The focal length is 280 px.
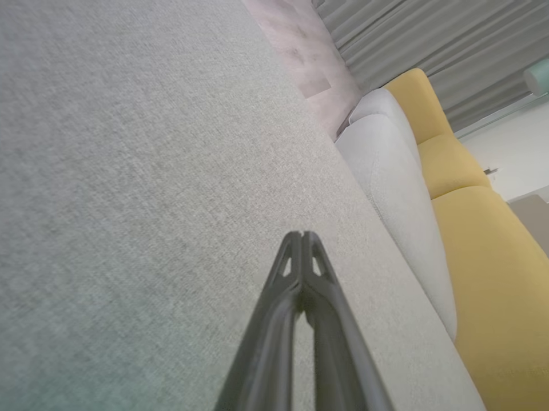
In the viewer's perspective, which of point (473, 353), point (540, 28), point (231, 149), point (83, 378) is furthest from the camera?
point (540, 28)

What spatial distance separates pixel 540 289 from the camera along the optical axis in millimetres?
752

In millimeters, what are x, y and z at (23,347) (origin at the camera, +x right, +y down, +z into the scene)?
(-82, 46, 92)

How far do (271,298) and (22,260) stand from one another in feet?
0.296

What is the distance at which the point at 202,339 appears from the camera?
131 mm

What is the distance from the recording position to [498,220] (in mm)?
1122

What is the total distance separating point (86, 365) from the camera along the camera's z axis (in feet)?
0.332

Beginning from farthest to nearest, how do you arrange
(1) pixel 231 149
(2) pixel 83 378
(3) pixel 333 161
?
(3) pixel 333 161, (1) pixel 231 149, (2) pixel 83 378

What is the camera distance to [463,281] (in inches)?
37.02

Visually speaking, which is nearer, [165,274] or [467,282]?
[165,274]

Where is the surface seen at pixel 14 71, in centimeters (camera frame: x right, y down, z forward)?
(-10.6, -5.5, 12.0)

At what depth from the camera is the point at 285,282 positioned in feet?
0.256

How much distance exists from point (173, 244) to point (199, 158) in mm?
58

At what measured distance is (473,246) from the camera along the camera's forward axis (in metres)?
1.059

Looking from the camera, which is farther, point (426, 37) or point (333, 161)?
point (426, 37)

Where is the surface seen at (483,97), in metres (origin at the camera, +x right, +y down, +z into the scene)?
(2.335, -1.217, 2.942)

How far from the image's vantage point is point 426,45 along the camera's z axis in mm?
2943

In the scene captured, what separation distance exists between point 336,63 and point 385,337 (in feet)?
10.119

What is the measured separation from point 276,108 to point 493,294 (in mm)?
966

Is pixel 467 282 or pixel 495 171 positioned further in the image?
pixel 495 171

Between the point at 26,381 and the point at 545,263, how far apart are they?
4.191 ft

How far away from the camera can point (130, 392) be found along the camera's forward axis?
0.106 meters

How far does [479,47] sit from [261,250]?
3781 mm
